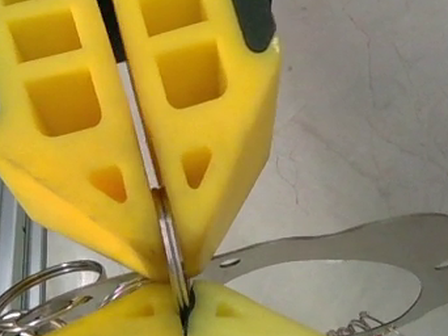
A card covers exactly one half of the image, left or right. Which half must it be if the flat metal tag seen at (x=379, y=255) is hidden?
Right.
Is the gripper's horizontal pixel coordinate smaller or larger than the flat metal tag seen at (x=379, y=255)'s, when x is measured from the right edge of the camera image?
Larger.
